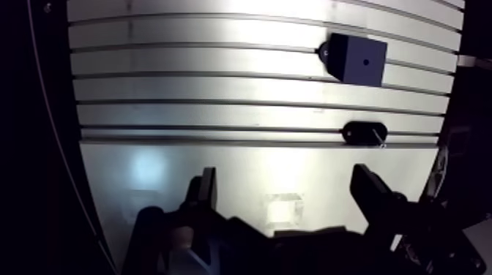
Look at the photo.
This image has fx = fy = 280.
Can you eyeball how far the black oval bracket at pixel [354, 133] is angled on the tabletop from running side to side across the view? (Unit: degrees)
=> 1 deg
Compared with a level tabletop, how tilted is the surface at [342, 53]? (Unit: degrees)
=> 83 deg
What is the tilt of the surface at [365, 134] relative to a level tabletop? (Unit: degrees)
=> 24 deg
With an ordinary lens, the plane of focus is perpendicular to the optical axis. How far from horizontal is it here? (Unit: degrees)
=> 23 deg
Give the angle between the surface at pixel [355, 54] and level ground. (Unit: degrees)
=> 2 deg
